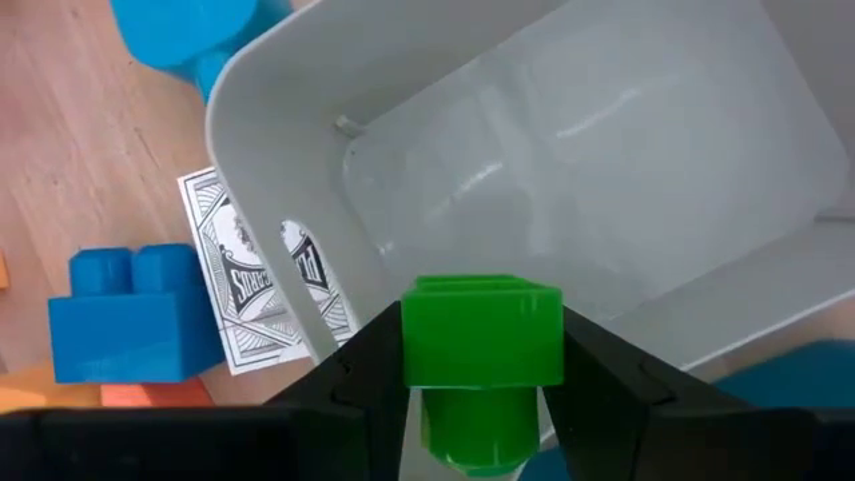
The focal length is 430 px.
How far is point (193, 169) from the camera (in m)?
0.206
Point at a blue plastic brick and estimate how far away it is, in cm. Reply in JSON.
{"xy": [135, 334], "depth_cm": 18.0}
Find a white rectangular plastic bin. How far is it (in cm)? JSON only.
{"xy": [583, 144], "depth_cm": 17.5}
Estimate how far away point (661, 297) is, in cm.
17.1
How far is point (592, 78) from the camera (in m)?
0.173
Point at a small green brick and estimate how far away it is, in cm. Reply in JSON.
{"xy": [482, 319], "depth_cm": 8.5}
